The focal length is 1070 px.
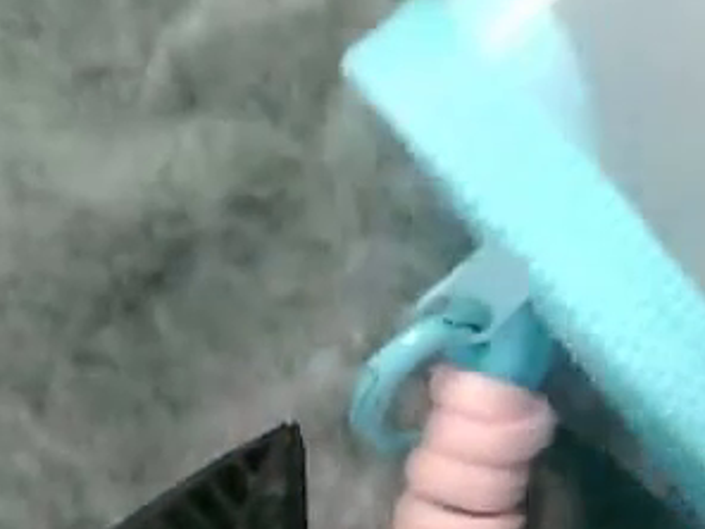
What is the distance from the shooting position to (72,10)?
13.4cm

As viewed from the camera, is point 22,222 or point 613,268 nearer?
point 613,268

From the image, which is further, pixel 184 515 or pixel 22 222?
pixel 22 222

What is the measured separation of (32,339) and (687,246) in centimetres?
8.4

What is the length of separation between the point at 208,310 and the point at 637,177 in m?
0.056

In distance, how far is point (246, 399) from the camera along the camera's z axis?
13.9 centimetres

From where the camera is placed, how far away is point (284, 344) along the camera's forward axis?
0.138 meters

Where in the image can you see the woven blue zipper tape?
[665,368]

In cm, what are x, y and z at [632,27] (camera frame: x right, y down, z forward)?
(3.3, -2.8, 12.8)

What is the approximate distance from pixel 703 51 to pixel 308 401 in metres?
0.065

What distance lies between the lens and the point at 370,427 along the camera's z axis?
0.448ft

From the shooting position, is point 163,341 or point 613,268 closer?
point 613,268

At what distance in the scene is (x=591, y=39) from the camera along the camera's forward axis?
129 millimetres

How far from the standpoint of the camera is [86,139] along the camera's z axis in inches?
5.35

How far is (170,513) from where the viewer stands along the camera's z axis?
0.382 ft

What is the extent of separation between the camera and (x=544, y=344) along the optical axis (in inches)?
4.87

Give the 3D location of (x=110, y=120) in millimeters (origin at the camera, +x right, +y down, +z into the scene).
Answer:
(-30, -18, 135)
